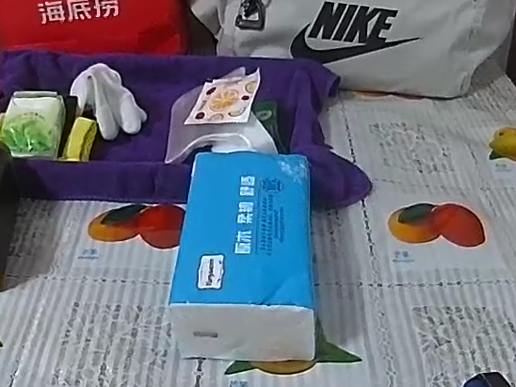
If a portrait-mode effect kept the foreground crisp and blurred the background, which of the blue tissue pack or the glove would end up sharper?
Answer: the blue tissue pack
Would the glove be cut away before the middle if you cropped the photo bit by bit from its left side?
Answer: yes
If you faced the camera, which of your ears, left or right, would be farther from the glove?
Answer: left
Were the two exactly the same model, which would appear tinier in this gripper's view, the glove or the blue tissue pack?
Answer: the glove
